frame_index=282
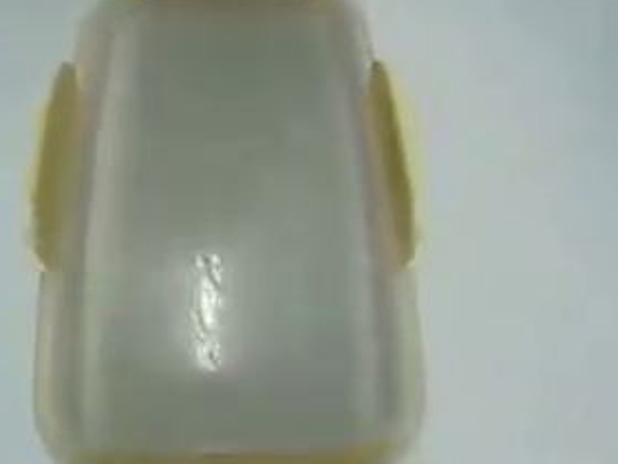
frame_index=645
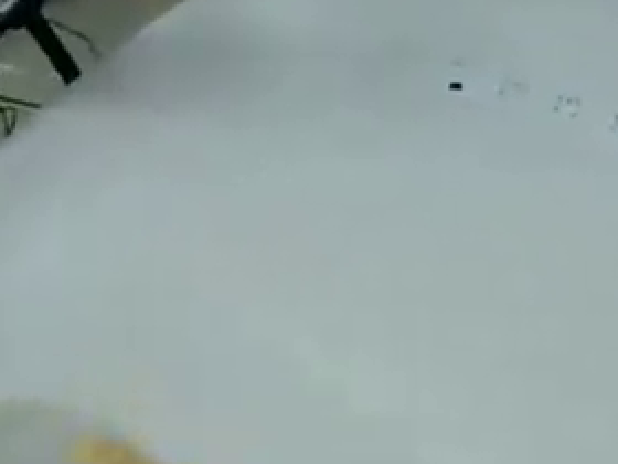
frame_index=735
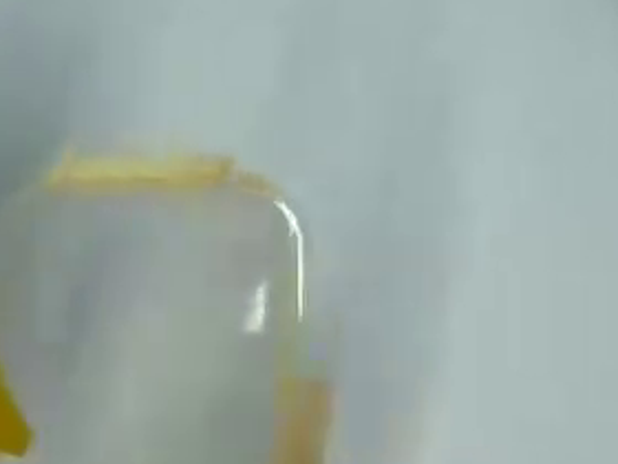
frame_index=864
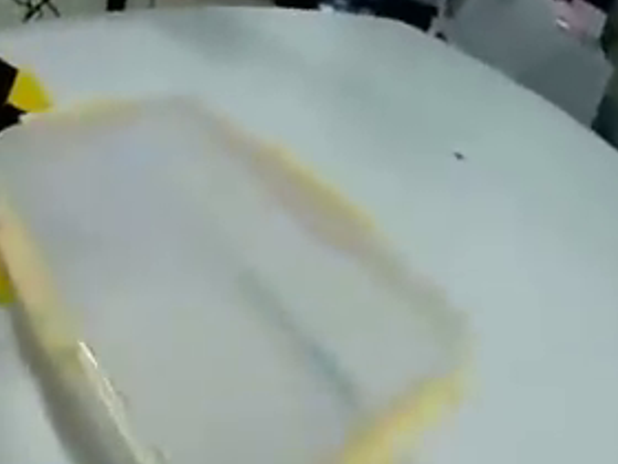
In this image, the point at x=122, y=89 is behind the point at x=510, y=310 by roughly 10.5 cm.
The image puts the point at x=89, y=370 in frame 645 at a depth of 23.8 cm.
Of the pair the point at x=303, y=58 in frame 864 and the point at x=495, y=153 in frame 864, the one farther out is the point at x=303, y=58 in frame 864.
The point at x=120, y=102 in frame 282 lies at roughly 14.5 cm from the camera.
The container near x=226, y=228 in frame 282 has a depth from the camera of 13.7 cm.
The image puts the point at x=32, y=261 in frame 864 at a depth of 17.7 cm.
